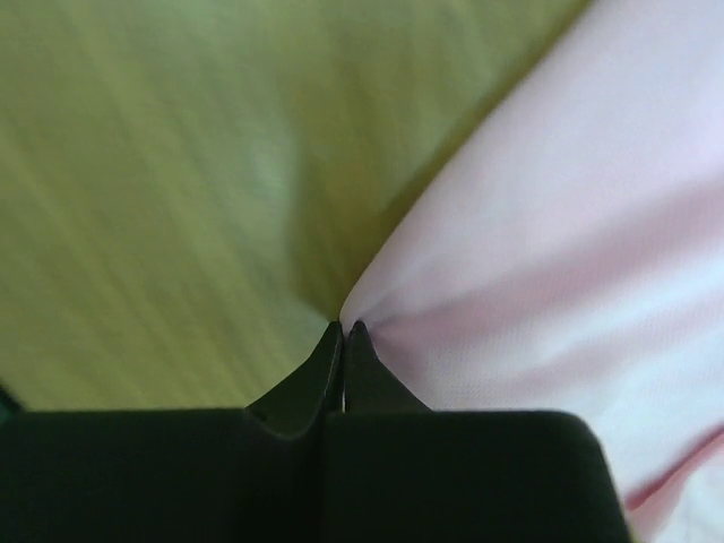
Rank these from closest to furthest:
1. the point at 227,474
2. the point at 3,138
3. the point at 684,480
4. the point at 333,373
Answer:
the point at 227,474 < the point at 333,373 < the point at 3,138 < the point at 684,480

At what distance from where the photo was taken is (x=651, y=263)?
0.130 metres

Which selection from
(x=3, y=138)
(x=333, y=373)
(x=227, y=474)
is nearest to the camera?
(x=227, y=474)

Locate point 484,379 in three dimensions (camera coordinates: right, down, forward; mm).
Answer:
(41, 36, 153)

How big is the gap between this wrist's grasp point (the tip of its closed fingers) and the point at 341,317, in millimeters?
6

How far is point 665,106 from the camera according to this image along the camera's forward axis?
0.112m

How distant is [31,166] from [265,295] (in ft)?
0.252

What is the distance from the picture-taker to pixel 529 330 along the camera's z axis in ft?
0.469

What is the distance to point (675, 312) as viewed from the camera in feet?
0.454

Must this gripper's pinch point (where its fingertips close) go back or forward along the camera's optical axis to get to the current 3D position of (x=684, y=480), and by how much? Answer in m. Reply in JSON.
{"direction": "forward", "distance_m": 0.025}

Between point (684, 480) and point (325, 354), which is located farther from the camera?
point (684, 480)

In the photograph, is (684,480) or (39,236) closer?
(39,236)

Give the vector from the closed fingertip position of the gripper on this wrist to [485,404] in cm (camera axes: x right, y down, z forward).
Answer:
(4.9, 2.7, 0.9)

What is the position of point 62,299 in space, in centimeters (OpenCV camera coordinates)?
(-10.2, 0.9, 14.8)

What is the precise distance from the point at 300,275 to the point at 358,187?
0.114ft

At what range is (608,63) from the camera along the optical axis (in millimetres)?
109

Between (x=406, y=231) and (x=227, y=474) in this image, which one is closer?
(x=227, y=474)

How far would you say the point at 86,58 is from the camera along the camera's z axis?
0.371 ft

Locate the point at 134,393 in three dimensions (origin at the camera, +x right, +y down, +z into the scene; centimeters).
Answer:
(-8.8, 4.6, 16.8)

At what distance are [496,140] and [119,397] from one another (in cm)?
16.2

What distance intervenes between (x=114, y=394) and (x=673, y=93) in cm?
20.5

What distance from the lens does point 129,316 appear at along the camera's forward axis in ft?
0.496

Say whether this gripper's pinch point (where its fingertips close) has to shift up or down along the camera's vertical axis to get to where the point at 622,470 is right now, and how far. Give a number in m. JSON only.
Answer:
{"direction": "down", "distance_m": 0.059}

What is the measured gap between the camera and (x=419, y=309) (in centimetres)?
14.2

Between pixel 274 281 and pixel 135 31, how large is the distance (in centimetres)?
7.7

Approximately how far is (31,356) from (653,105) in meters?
0.214

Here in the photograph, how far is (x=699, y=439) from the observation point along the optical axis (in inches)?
6.60
